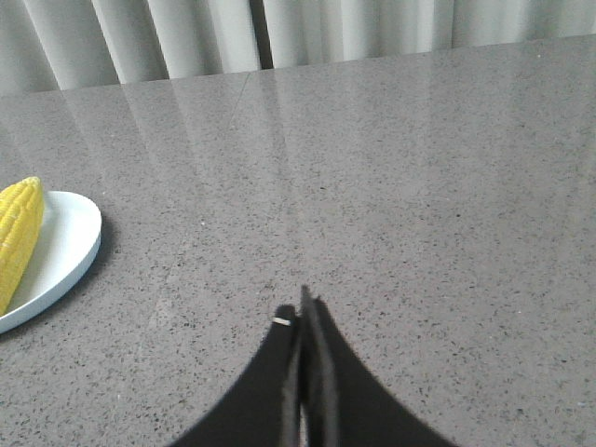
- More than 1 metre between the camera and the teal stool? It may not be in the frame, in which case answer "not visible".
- not visible
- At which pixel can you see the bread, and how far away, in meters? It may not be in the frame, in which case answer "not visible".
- not visible
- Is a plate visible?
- Yes
